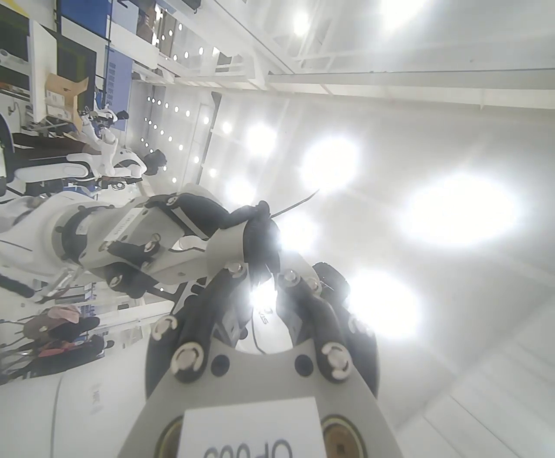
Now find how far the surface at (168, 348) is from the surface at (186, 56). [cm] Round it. approximately 801 centimetres
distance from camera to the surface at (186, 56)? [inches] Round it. approximately 226 inches
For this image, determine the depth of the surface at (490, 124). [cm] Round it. approximately 243 centimetres
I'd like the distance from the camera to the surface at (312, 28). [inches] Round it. approximately 149 inches
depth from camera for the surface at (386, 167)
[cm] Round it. approximately 313 centimetres
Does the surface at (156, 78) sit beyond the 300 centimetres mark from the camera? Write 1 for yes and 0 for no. 1
